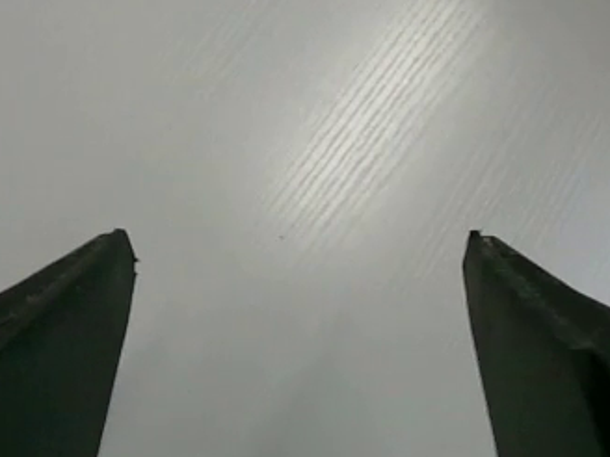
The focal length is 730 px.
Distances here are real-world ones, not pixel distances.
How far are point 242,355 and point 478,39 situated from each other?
202mm

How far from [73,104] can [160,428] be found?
0.541ft

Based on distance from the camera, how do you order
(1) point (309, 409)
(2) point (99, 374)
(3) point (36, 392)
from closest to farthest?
(3) point (36, 392)
(2) point (99, 374)
(1) point (309, 409)

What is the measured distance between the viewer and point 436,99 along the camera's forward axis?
0.37 meters

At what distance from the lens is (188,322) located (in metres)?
0.36

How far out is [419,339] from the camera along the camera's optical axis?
366 millimetres

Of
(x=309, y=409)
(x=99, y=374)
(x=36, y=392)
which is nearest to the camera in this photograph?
(x=36, y=392)

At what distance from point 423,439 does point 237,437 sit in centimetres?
9.0

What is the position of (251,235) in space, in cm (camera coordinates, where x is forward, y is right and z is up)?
(36.6, -2.6, -0.3)

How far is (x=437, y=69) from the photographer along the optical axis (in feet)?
1.23

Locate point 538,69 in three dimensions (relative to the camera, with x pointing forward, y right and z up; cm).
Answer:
(37.5, 12.3, 8.4)

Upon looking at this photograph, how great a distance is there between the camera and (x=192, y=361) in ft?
1.19

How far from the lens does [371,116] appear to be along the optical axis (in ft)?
1.22

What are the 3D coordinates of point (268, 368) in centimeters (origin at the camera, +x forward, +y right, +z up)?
(36.3, -1.7, -6.8)

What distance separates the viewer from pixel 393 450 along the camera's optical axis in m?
0.36

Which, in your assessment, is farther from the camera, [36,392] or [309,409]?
[309,409]

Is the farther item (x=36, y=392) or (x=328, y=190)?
(x=328, y=190)

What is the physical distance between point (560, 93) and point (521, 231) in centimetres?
7.6

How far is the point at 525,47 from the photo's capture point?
376 mm

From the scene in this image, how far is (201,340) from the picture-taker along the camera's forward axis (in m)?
0.36

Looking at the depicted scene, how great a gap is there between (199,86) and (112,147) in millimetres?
54

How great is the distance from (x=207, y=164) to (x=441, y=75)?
0.13m

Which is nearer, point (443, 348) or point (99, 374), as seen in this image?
point (99, 374)
